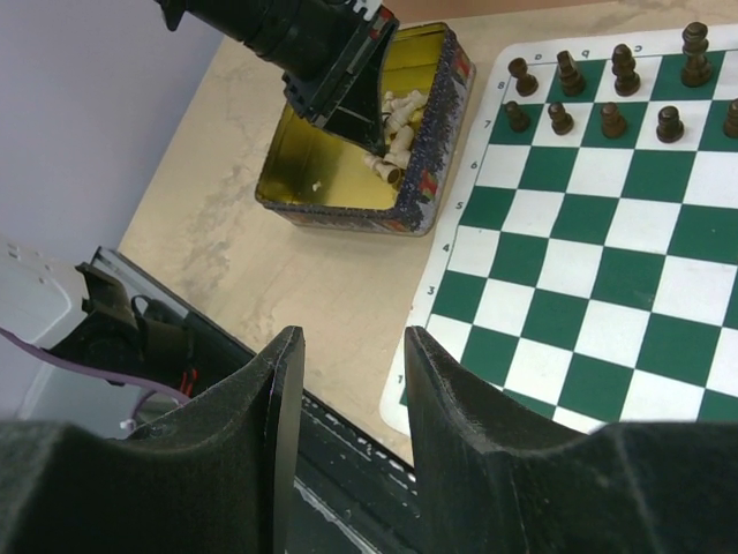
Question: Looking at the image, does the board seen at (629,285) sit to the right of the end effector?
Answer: Yes.

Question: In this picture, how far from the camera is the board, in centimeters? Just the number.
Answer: 32

